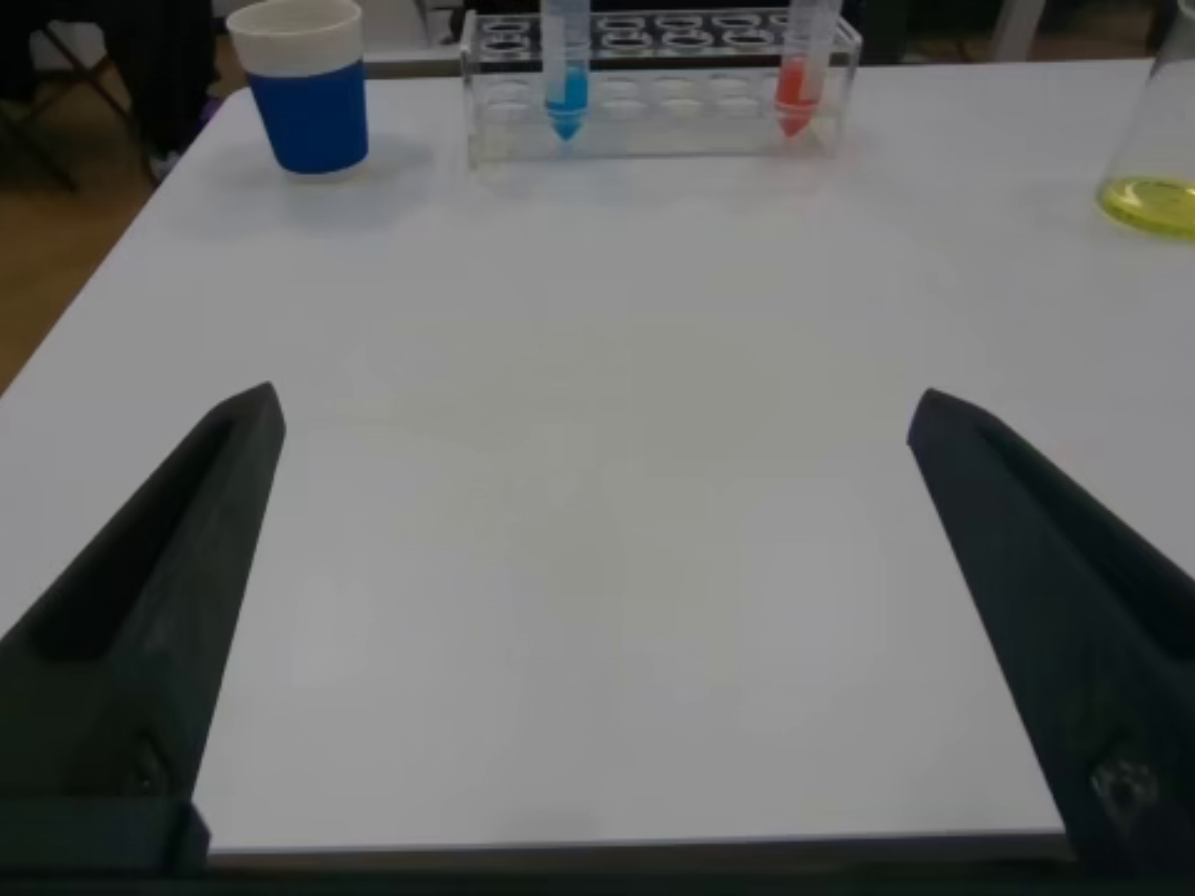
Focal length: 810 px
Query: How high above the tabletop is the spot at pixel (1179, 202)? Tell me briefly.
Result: It's 22 mm up.
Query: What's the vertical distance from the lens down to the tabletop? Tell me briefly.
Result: The camera is at 224 mm.
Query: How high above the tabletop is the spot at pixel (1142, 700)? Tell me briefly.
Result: Its height is 150 mm.
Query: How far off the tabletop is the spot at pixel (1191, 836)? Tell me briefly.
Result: Its height is 145 mm.
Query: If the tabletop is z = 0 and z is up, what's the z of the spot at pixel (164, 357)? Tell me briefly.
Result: It's 0 mm up.
